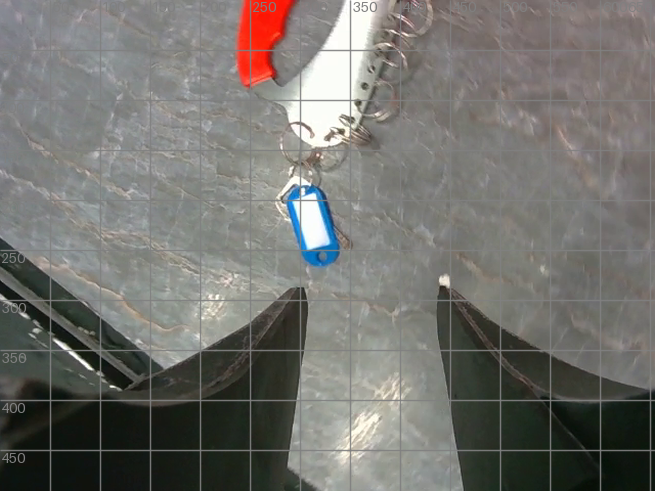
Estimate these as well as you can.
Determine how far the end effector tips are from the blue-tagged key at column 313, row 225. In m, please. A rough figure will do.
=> 0.12 m
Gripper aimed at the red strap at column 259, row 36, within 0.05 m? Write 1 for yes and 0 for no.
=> 0
